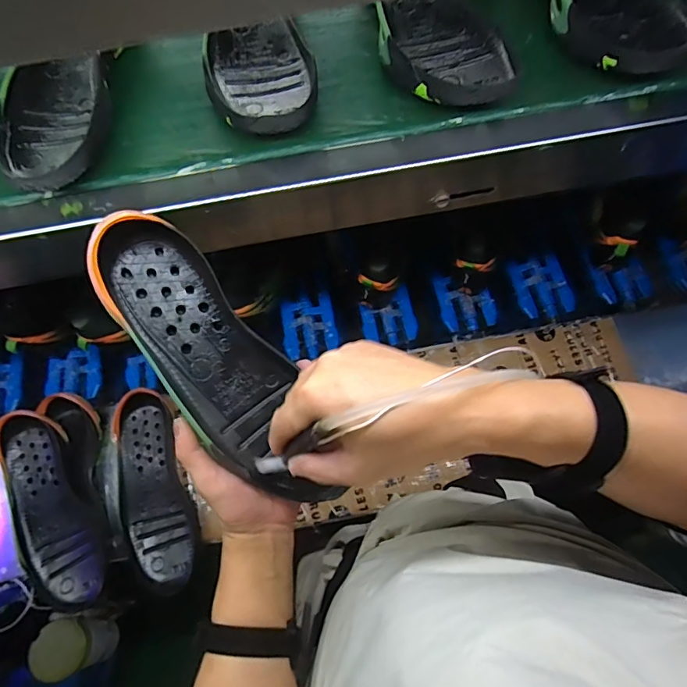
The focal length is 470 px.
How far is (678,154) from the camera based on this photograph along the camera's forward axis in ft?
2.758

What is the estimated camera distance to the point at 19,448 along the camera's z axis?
2.286 feet

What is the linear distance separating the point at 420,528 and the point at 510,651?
8.28 inches

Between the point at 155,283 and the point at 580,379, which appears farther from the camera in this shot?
the point at 155,283

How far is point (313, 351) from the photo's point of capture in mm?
845

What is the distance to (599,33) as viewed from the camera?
1.567 feet

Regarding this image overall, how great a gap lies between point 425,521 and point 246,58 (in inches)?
19.06

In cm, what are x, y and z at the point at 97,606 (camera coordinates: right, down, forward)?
(-36.9, 39.5, 70.8)

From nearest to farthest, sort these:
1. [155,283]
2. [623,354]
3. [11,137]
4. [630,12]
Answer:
[155,283] → [11,137] → [630,12] → [623,354]

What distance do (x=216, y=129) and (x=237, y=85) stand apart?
4.8 cm

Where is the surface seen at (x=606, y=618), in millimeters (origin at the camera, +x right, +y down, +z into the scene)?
(123, 129, 221)

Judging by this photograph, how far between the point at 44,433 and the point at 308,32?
2.164 feet

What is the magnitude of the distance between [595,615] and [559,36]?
53.1 centimetres

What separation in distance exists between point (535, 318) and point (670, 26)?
19.11 inches

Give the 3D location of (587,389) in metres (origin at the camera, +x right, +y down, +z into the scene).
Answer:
(0.152, 0.029, 0.293)

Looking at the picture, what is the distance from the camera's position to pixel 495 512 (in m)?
0.401

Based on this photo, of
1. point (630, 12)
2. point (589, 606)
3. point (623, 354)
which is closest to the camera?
point (589, 606)

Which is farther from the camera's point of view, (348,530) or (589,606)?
(348,530)

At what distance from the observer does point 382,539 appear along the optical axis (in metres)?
0.426

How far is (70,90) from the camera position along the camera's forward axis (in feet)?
1.563

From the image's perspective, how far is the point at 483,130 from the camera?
47.2cm

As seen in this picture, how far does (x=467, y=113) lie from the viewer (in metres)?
0.458

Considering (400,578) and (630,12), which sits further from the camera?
(630,12)
